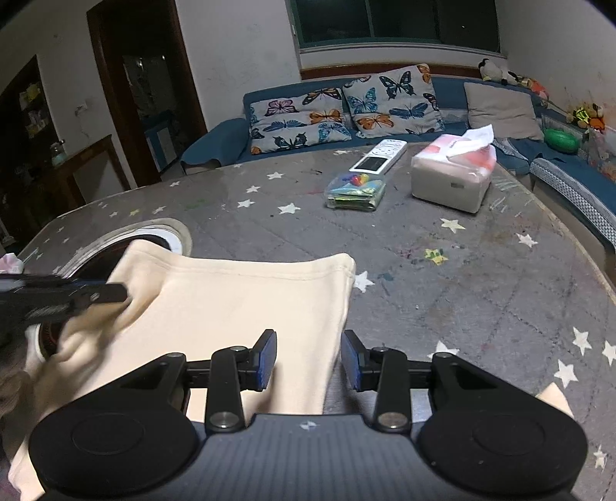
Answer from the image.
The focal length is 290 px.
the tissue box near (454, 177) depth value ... 27.5 cm
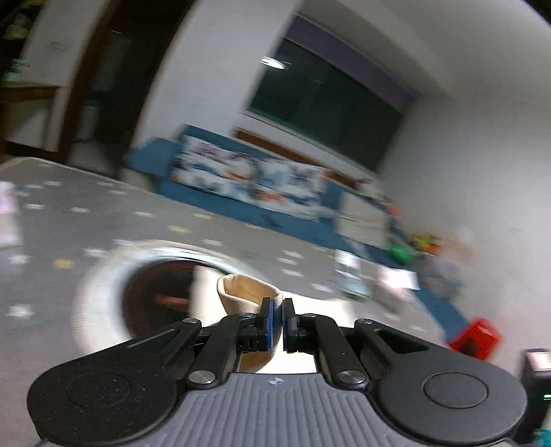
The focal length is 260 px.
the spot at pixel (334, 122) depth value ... 283.9 cm
